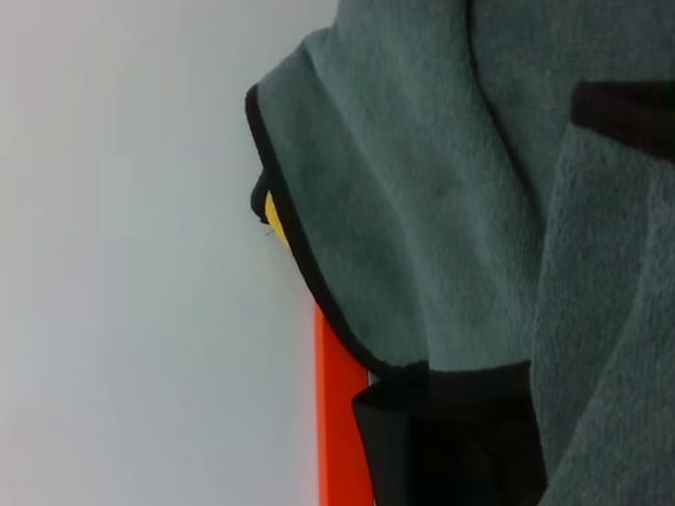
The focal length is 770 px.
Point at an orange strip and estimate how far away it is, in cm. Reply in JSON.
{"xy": [346, 496], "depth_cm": 32.7}
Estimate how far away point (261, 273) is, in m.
0.350
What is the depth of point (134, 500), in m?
0.308
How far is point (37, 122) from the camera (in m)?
0.336
